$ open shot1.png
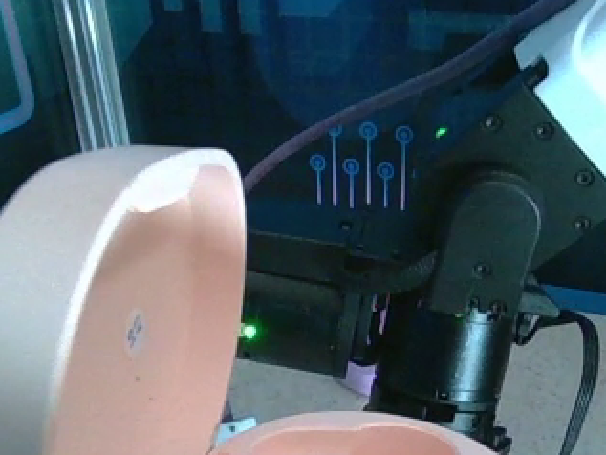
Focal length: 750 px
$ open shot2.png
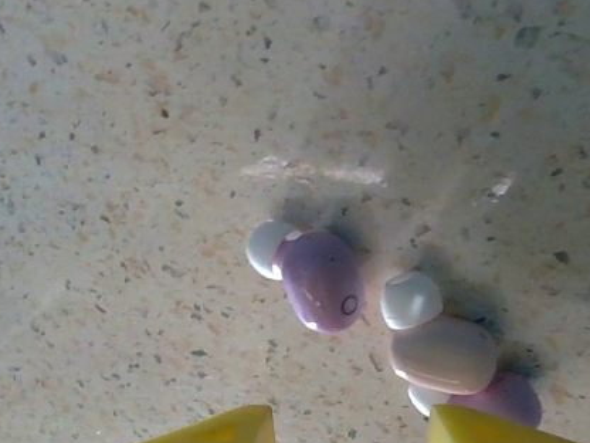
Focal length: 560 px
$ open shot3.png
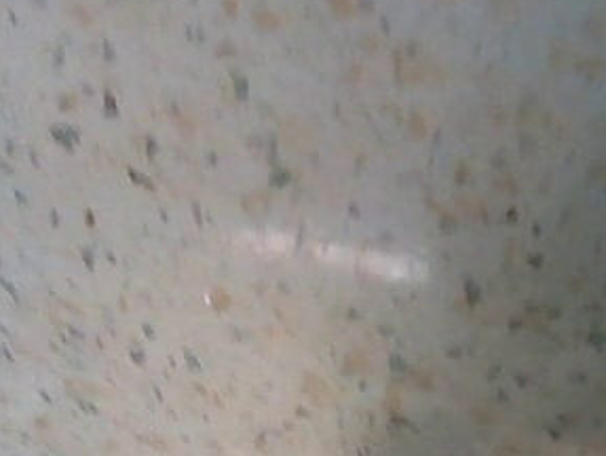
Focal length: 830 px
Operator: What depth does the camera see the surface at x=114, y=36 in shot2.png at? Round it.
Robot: 12 cm
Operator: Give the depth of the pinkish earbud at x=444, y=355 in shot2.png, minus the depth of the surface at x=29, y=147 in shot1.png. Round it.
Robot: -68 cm
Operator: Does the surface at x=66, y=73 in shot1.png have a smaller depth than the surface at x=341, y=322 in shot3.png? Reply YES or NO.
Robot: NO
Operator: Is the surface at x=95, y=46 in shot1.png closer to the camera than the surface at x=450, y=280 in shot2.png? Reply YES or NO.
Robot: NO
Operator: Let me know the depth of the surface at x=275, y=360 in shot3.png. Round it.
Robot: 11 cm
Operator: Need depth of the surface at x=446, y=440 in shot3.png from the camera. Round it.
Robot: 11 cm
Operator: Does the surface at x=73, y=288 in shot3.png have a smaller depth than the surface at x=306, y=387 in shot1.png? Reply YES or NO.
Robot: YES
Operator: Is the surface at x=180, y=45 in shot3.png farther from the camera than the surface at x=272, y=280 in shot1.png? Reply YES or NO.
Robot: NO
